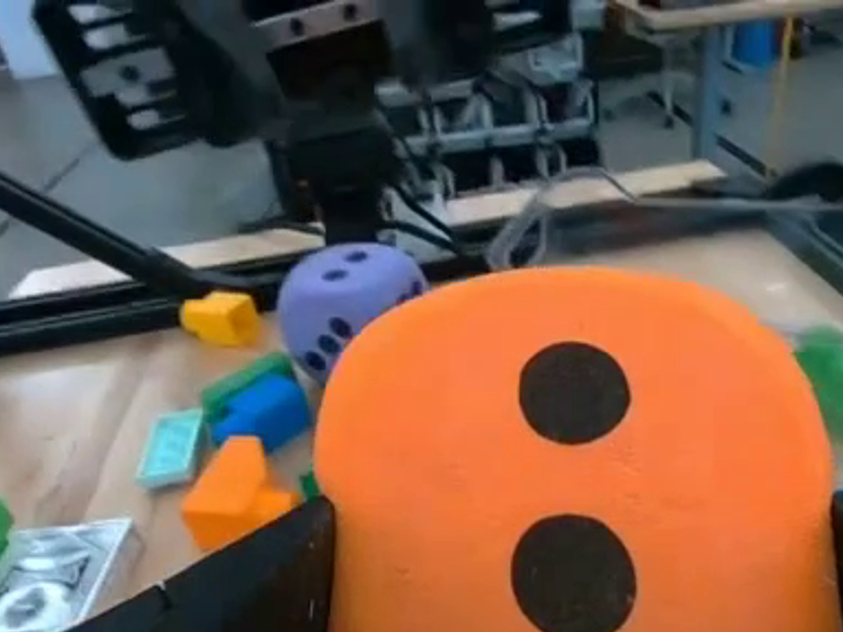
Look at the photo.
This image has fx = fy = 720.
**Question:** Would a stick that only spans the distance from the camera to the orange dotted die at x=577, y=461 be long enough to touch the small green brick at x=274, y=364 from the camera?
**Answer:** no

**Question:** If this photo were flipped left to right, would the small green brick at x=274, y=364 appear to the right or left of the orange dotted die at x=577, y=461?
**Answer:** right

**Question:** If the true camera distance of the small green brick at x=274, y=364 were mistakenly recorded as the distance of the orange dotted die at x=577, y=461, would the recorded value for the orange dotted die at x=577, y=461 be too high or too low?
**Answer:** too high

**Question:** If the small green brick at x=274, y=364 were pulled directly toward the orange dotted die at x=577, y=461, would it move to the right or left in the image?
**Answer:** right

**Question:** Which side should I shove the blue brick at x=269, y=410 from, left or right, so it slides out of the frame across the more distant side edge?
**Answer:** left

